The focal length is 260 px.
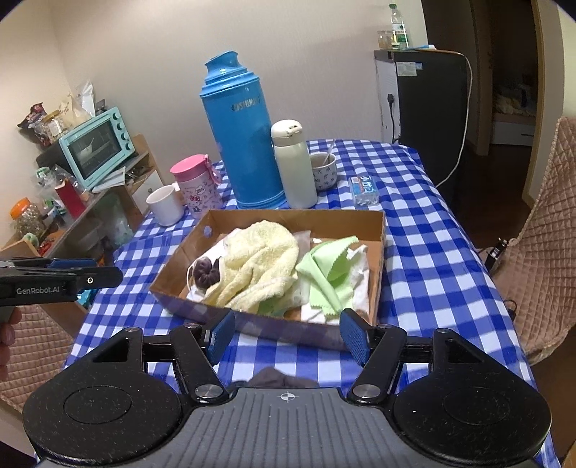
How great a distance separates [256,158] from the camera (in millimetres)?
530

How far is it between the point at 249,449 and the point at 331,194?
589 mm

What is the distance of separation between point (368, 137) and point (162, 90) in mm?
1050

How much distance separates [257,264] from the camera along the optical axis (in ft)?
1.271

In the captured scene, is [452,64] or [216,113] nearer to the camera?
[216,113]

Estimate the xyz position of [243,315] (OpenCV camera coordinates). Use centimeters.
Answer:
(-5.5, 8.2, 32.5)

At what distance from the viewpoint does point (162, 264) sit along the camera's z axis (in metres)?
0.541

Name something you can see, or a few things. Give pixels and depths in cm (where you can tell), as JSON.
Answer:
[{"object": "green cloth", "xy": [324, 270], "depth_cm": 35.2}, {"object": "purple scrunchie", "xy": [203, 274], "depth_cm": 41.1}, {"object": "cardboard box", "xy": [378, 259]}, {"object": "yellow towel", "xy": [259, 266], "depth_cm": 38.6}, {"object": "small cup", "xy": [324, 169], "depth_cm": 56.9}, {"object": "oven", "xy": [97, 148], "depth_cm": 101.5}]

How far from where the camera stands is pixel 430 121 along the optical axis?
79.8cm

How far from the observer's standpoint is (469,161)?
200.8cm

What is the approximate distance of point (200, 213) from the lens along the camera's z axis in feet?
2.074

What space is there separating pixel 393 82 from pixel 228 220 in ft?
2.556

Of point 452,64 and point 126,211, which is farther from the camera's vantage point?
point 126,211

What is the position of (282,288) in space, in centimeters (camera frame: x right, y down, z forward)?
(-0.7, 5.1, 34.4)

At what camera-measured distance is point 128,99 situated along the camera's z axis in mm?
1075

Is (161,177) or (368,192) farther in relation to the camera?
(161,177)

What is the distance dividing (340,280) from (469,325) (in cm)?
19.9

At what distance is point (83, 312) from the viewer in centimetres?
78.4
